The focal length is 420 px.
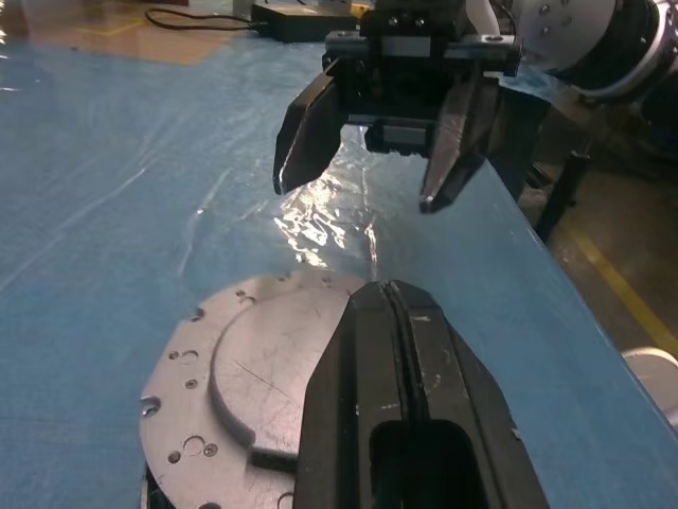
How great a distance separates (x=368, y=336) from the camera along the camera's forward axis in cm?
7.1

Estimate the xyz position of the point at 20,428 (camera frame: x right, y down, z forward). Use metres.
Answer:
(-0.110, 0.059, 0.138)

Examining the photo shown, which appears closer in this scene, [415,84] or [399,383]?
[399,383]

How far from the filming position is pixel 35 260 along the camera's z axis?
0.21m

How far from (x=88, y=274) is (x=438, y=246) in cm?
20.6

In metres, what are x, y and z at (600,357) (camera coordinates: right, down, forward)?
(0.135, 0.054, 0.216)

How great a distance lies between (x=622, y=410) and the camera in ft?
0.63

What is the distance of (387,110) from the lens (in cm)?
17.9

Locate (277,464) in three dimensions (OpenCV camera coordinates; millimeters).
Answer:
(-17, 53, 105)

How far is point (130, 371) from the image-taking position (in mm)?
162

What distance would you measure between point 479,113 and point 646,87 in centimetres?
19.2

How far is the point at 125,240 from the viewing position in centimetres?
23.0

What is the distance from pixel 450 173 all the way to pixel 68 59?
0.55 m

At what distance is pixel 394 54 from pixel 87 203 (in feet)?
0.68

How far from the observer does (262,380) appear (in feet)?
0.39

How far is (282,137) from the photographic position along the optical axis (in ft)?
0.49

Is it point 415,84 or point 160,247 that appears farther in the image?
point 160,247

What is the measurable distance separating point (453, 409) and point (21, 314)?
0.20 meters

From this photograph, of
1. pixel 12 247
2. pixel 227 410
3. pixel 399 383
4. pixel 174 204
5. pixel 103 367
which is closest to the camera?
pixel 399 383

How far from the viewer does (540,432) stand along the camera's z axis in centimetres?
17.5

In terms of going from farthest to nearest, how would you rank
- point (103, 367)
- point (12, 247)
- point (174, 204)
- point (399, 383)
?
point (174, 204) > point (12, 247) > point (103, 367) > point (399, 383)

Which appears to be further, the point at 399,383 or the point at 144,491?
the point at 144,491

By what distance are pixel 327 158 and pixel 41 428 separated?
14.5 cm
